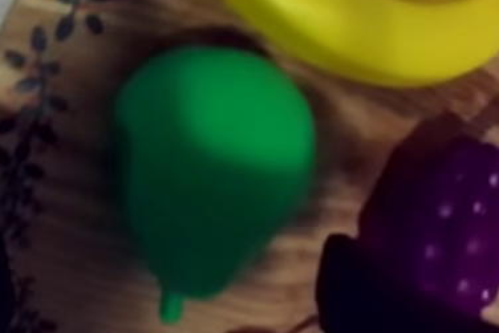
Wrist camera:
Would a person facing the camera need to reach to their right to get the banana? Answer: No.
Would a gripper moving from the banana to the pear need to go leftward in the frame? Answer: Yes.
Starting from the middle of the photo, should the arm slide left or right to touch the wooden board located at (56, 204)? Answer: Left.
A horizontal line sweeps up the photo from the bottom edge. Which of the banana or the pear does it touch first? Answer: The pear.
